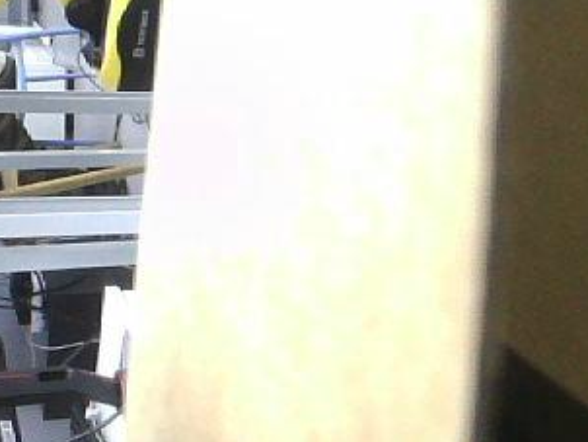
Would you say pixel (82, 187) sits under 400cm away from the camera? Yes
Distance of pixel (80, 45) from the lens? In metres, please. 3.402m
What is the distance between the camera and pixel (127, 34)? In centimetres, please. 316.8cm
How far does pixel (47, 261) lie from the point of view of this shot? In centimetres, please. 211.7cm
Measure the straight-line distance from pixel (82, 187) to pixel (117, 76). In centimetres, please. 55.5cm
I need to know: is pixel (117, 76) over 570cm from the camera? No
